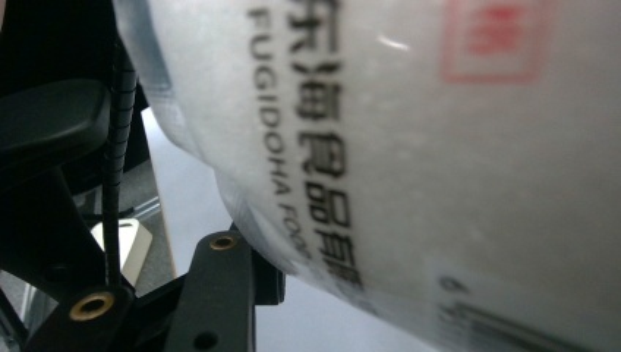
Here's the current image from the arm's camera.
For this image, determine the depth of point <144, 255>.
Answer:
41.8 in
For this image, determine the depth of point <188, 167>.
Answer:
10.9 in
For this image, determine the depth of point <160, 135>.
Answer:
12.6 in
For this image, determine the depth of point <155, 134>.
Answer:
12.8 in
